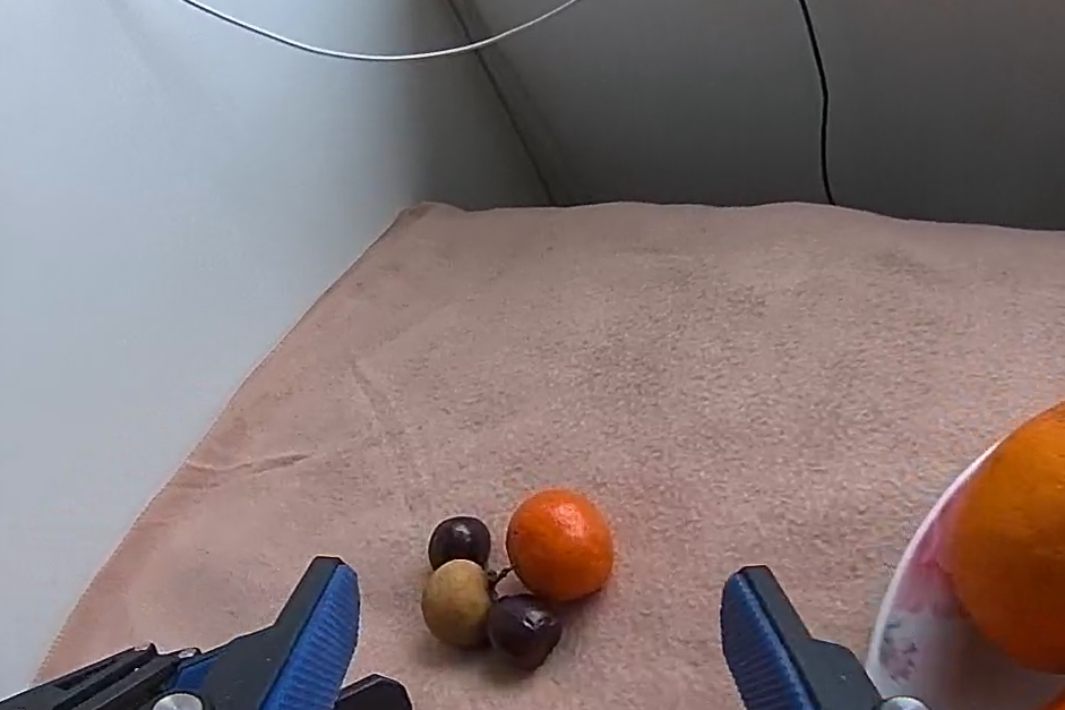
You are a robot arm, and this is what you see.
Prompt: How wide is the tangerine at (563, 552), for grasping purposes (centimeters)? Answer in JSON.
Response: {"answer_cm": 3.4}

